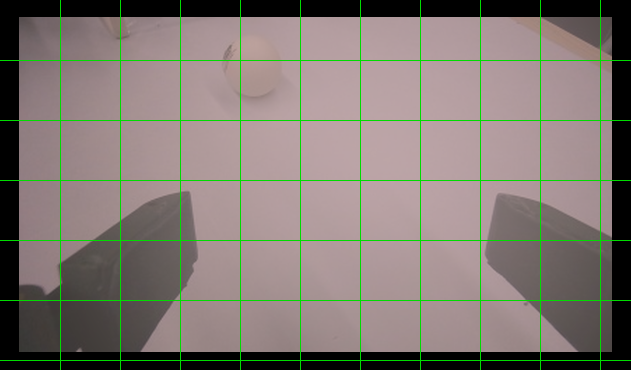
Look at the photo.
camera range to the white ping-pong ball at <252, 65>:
8 in
